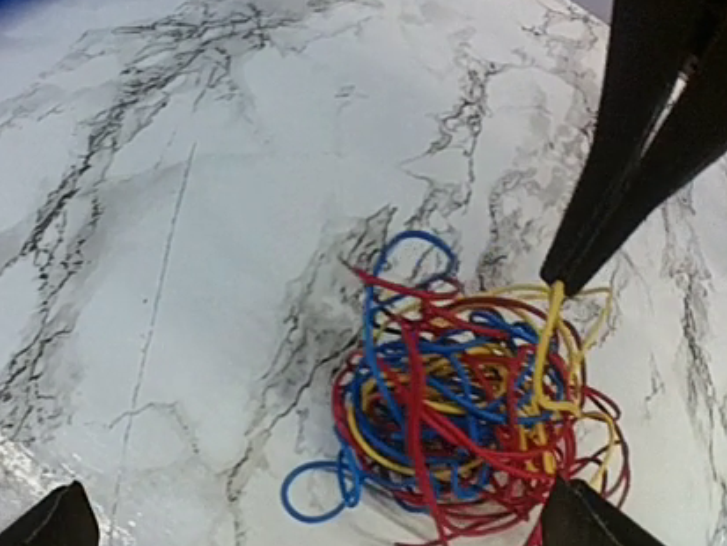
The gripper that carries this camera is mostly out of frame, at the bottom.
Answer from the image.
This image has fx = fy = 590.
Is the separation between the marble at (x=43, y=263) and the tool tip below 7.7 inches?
Yes
